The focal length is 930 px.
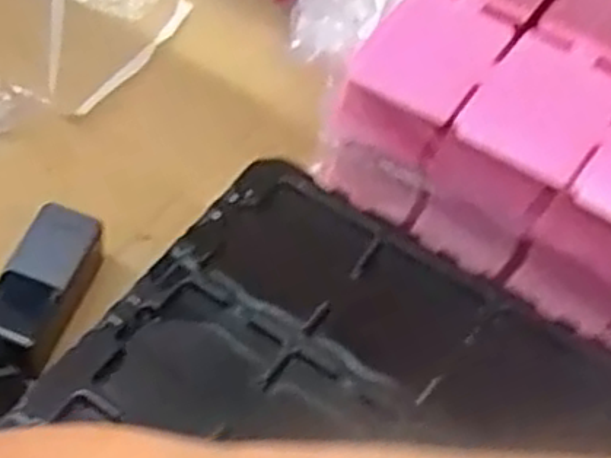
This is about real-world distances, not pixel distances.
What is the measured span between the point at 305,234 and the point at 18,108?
350 millimetres

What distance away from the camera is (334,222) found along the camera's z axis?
0.632 meters

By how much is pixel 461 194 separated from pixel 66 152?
1.143ft

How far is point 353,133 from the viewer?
708 millimetres

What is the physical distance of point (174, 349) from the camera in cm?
57.7

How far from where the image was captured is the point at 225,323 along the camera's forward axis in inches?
22.83

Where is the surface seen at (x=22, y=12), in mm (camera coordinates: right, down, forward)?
(-279, -214, 909)

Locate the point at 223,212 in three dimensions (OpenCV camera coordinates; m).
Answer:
(-0.056, -0.011, 0.633)

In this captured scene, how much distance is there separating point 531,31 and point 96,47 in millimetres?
443

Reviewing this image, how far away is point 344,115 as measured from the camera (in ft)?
2.305

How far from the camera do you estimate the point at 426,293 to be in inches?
23.85

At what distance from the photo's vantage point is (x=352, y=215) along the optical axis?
638mm

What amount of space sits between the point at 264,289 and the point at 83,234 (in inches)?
7.30

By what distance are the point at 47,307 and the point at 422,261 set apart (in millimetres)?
276

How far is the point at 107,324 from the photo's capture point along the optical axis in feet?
1.842

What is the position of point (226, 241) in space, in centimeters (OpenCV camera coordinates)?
(-5.2, 0.8, 61.5)

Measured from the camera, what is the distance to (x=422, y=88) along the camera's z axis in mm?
644

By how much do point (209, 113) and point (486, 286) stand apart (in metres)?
0.365
